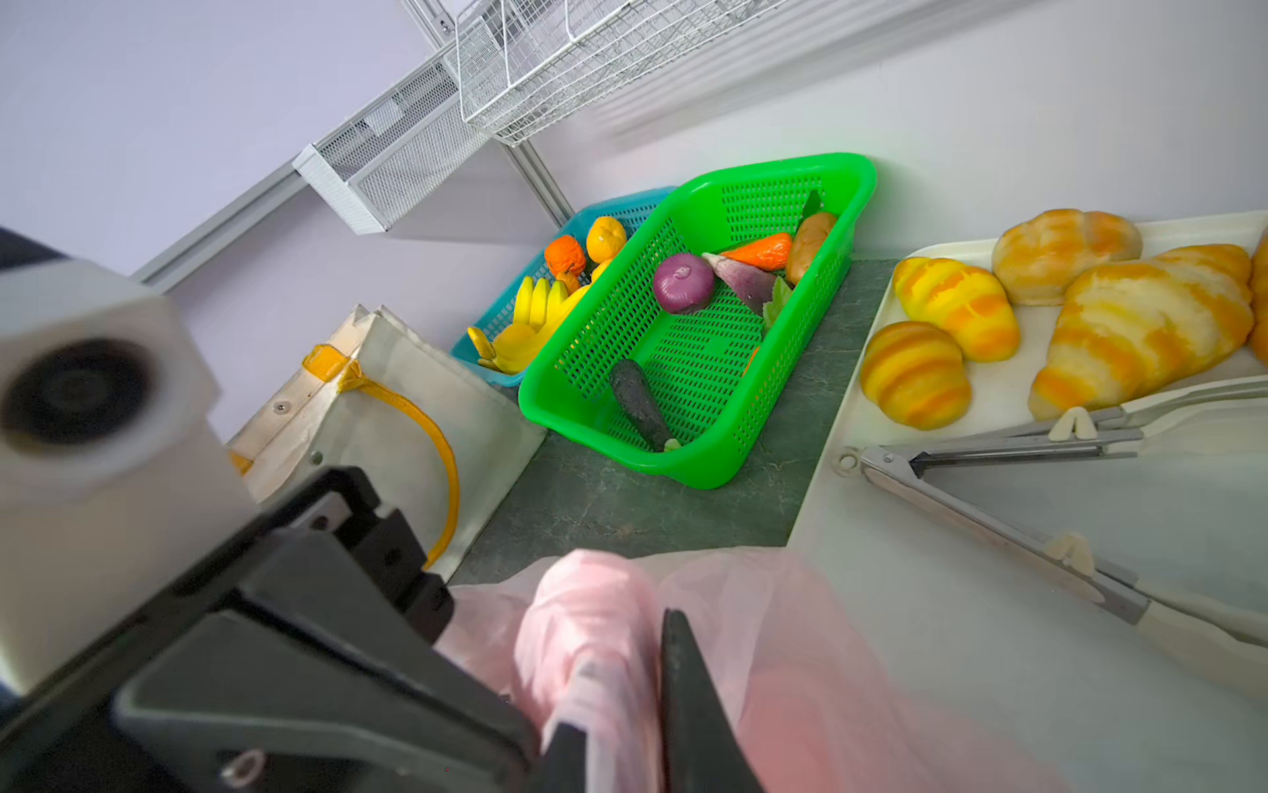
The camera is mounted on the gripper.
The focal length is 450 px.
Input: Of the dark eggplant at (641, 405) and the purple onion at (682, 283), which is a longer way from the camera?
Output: the purple onion
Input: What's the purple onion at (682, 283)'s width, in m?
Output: roughly 0.074 m
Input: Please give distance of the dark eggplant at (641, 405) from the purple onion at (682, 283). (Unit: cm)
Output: roughly 15.7 cm
